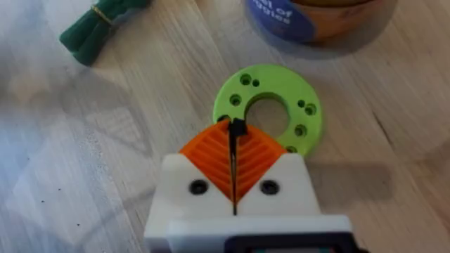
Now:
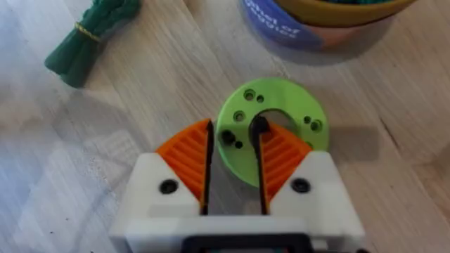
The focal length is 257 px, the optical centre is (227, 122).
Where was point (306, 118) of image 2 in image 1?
[300, 102]
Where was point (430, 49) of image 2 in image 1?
[425, 51]
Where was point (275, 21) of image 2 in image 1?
[270, 4]
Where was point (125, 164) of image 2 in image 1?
[121, 139]
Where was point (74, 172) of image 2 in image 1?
[72, 144]
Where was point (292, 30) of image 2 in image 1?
[285, 13]
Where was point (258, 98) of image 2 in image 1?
[254, 82]
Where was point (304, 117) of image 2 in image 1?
[298, 101]
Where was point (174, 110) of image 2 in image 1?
[173, 92]
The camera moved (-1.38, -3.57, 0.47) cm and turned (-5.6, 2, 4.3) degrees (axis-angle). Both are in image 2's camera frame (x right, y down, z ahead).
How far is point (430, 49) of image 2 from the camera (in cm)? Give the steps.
Match in image 1: (425, 51)
Lens distortion: small
With the camera's turn undone = (425, 51) rotated by (5.6, -2, -4.3) degrees = (411, 11)
Shift in y = 11 - 49 = -38 px
Pixels from centre = 11 - 122 = -111 px
Depth = (focal length · move down - pixels from centre · move ahead) / shift = (257 · (-3.57) - (-111) · 0.47) / (-38) = (-917.49 - (-52.17)) / (-38) = -865.32 / (-38) = 22.8 cm
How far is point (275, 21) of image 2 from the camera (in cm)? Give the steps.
Match in image 1: (270, 4)
Lens distortion: small
With the camera's turn undone = (270, 4) rotated by (5.6, -2, -4.3) degrees = (252, -30)
Shift in y = -30 - 21 = -51 px
Pixels from centre = -30 - 122 = -152 px
Depth = (focal length · move down - pixels from centre · move ahead) / shift = (257 · (-3.57) - (-152) · 0.47) / (-51) = (-917.49 - (-71.44)) / (-51) = -846.05 / (-51) = 16.6 cm
